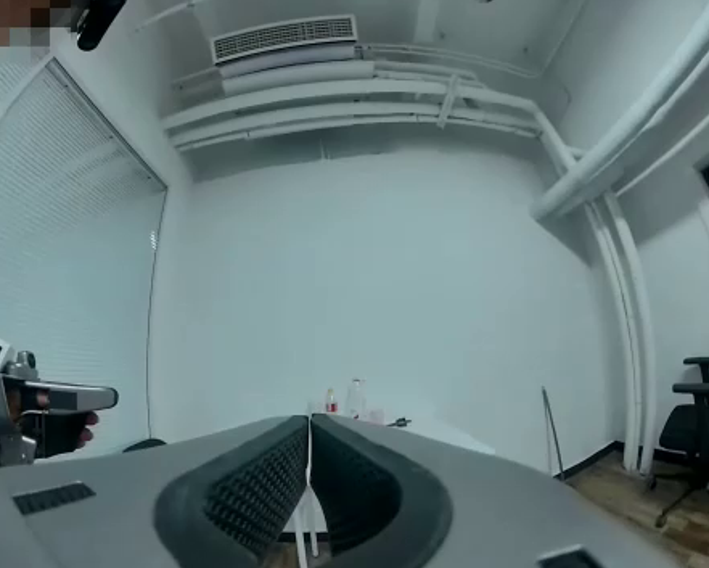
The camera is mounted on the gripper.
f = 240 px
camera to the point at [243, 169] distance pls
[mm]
roughly 1806 millimeters
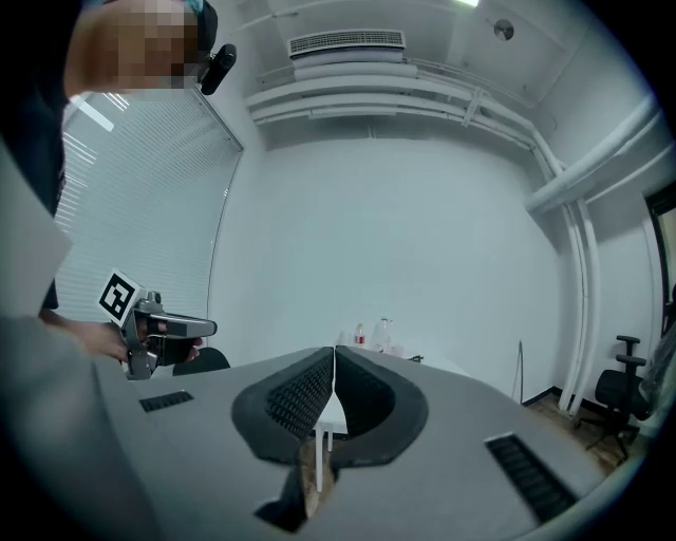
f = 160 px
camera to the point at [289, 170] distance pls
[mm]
roughly 1368 millimeters
